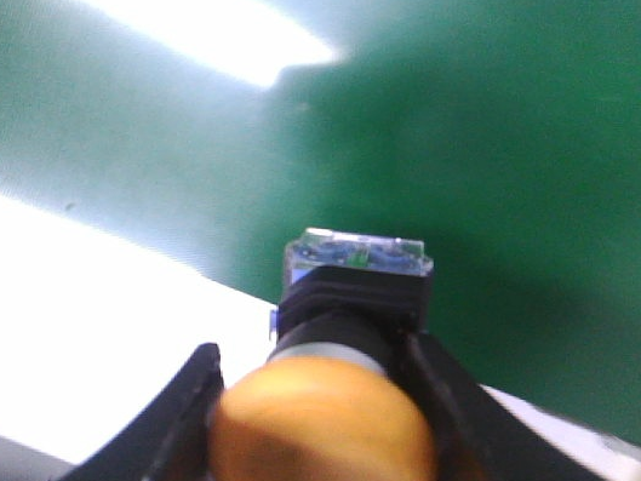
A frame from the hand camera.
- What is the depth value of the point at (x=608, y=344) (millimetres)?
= 226
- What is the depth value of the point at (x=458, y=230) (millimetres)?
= 216
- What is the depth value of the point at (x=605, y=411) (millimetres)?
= 233
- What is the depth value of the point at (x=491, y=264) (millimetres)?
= 219
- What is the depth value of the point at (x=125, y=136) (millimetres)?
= 210
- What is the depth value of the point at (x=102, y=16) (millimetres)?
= 200
